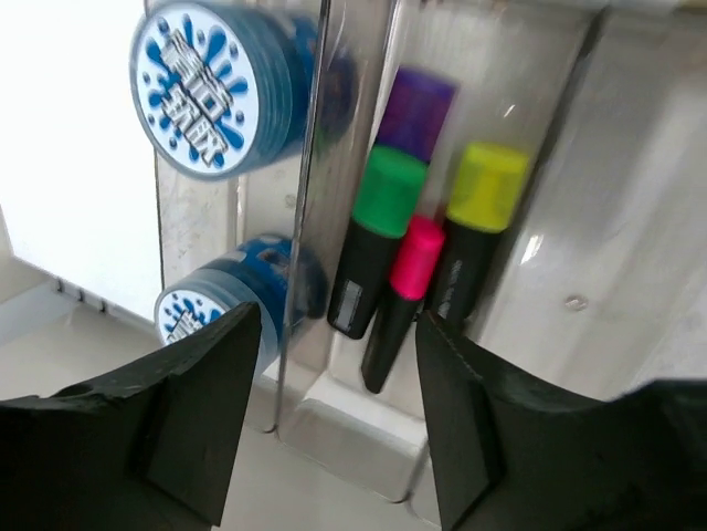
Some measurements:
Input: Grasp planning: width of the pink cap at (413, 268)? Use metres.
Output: 0.017 m
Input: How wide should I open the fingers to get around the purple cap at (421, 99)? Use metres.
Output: 0.025 m
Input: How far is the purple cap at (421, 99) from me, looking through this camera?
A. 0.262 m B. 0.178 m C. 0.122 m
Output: B
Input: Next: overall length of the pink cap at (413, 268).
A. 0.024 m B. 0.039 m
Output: B
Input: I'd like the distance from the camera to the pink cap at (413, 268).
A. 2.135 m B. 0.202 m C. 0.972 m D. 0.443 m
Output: B
